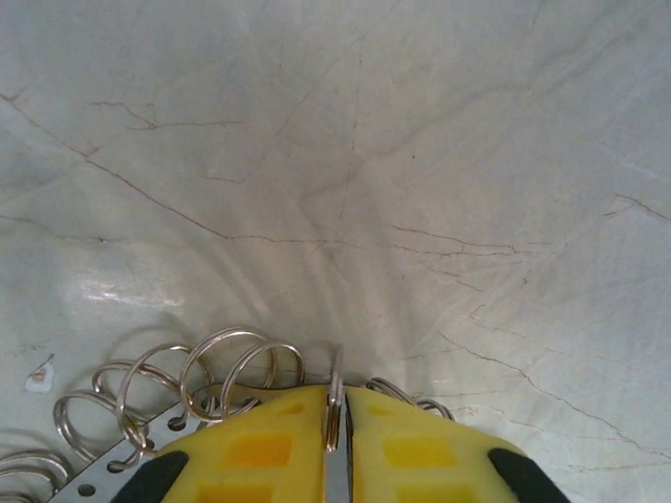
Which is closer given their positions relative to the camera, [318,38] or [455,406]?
[318,38]

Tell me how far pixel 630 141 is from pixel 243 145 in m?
0.085

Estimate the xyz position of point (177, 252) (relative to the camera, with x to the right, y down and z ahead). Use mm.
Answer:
(-32, 0, 87)

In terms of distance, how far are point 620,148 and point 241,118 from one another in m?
0.083

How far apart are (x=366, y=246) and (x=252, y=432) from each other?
1.74 inches

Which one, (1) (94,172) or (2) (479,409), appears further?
(2) (479,409)

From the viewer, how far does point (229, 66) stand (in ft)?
0.248

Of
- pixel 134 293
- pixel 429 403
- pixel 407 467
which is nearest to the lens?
pixel 407 467

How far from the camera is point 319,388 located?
3.46 inches

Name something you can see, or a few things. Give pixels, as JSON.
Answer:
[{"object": "keyring", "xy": [238, 368]}]

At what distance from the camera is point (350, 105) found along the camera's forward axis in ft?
0.265

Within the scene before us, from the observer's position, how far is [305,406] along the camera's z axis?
79 mm

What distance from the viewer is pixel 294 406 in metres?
0.080

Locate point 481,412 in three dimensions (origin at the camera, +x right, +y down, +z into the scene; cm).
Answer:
(4.2, 4.4, 11.4)

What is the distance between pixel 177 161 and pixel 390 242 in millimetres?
48

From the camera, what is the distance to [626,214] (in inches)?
3.83

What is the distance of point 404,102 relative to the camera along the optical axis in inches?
3.23

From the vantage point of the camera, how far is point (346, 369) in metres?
0.103
